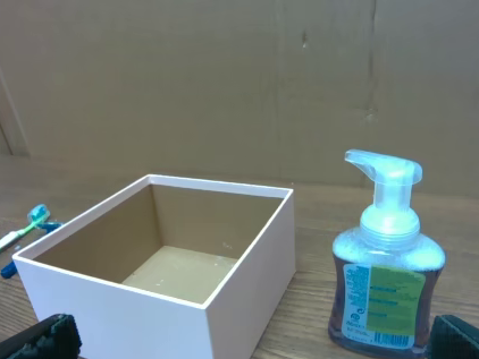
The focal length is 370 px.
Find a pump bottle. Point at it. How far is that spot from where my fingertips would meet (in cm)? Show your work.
Where the fingertips would meet: pixel (246, 336), depth ≈ 9.5 cm
Pump bottle: pixel (388, 258), depth ≈ 26.8 cm
Ahead = object depth − fingertip depth = 26.8 − 9.5 = 17.3 cm
Right of the fingertips ≈ 10.3 cm
Down from the fingertips ≈ 0.7 cm
Distance = √(ahead² + right² + down²) = √(17.3² + 10.3² + 0.7²) = 20.1 cm
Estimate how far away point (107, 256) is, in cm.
40.2
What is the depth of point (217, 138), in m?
0.691
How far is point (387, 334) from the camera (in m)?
0.294
